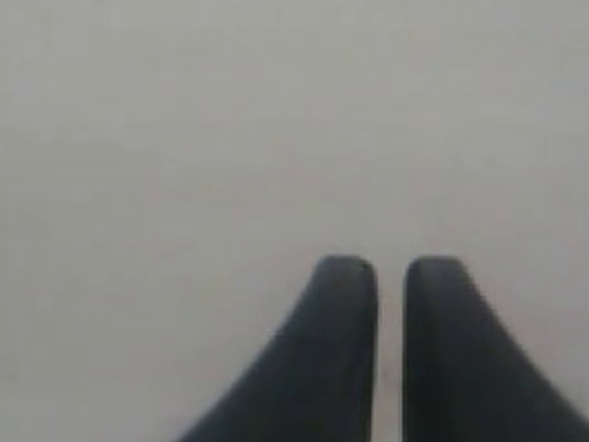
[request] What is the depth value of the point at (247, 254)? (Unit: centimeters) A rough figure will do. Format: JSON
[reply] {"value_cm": 42}
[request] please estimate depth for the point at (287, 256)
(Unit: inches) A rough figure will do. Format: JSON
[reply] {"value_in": 16}
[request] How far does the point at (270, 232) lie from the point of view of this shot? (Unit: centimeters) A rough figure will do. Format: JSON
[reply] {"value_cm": 42}
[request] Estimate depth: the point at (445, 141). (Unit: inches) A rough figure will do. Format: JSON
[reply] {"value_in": 18}
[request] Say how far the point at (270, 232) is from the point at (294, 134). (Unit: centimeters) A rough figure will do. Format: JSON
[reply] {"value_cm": 6}
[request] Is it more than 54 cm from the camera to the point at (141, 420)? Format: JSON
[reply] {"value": false}
